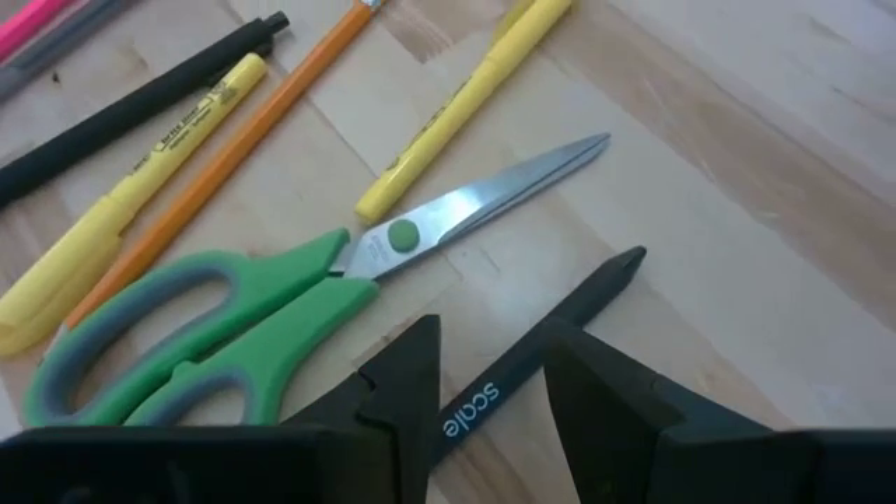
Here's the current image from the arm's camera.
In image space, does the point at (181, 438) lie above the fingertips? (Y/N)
N
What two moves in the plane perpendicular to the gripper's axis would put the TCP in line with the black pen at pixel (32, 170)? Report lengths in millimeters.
162 mm left / 27 mm up
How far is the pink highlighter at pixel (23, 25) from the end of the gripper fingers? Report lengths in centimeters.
24.4 cm
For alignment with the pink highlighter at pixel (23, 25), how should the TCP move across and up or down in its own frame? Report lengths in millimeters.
195 mm left / 80 mm up
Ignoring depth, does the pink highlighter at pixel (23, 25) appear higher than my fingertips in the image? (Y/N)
Y
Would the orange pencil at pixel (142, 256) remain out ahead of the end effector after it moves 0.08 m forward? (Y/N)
N
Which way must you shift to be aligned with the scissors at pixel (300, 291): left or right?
Left
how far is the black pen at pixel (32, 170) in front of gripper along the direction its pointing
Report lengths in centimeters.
6.8 cm
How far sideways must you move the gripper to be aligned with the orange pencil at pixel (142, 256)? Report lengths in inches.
4.5 in left
